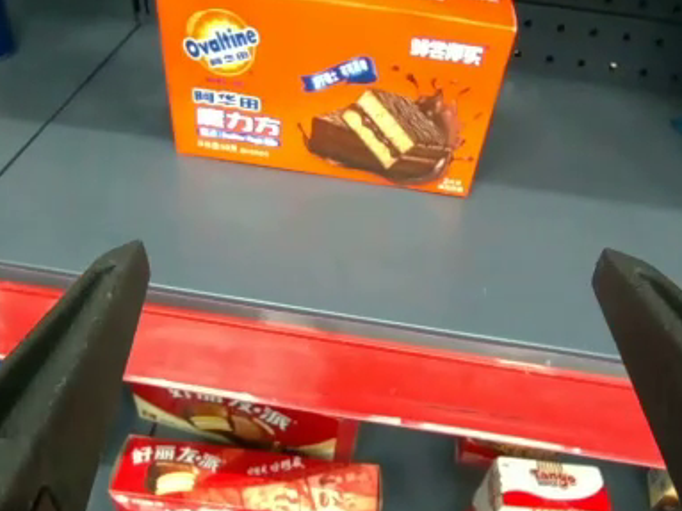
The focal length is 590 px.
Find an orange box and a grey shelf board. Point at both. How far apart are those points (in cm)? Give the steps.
Orange box: at (333, 68), depth ≈ 29.4 cm
Grey shelf board: at (333, 251), depth ≈ 30.2 cm
Gap across the image ≈ 9.1 cm
Depth gap = 30.2 − 29.4 = 0.8 cm
Total distance = √(gap across the image² + depth gap²) = √(9.1² + 0.8²) = 9.1 cm
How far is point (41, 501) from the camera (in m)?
0.078
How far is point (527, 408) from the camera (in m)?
0.271
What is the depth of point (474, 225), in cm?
32.8
